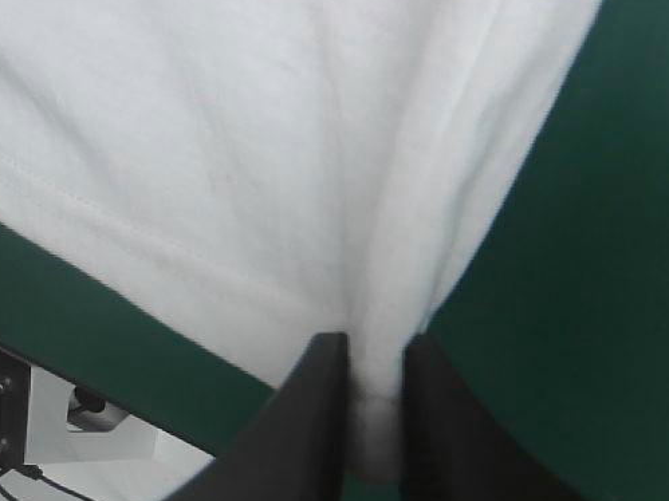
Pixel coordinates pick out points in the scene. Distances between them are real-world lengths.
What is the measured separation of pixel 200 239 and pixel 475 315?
0.07 meters

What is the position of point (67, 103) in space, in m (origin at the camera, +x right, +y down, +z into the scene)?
(-0.067, -0.037, 0.168)

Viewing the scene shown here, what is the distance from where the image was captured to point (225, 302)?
172 millimetres

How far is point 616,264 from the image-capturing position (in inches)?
5.54

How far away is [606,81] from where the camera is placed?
126 mm

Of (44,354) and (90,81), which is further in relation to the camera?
(44,354)

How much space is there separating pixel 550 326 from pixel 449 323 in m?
0.02

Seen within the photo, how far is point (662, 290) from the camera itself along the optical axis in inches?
5.50

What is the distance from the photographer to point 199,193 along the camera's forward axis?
0.17 metres

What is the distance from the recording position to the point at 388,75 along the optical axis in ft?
0.44

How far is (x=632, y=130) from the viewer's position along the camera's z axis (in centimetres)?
12.8

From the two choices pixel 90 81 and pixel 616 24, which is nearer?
pixel 616 24

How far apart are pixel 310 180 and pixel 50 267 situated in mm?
91

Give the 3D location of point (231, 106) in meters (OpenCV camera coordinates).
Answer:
(-0.024, -0.033, 0.153)

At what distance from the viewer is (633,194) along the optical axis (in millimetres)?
133

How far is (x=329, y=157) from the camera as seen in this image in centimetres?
14.7

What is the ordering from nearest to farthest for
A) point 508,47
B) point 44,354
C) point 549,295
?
point 508,47 < point 549,295 < point 44,354

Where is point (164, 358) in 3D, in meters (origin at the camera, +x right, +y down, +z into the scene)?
(-0.049, 0.031, 0.196)

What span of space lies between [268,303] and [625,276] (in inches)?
3.29

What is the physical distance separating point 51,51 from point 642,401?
0.536 feet

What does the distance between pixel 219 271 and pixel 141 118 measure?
42 millimetres

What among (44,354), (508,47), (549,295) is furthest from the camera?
(44,354)

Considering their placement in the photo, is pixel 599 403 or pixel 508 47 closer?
pixel 508 47
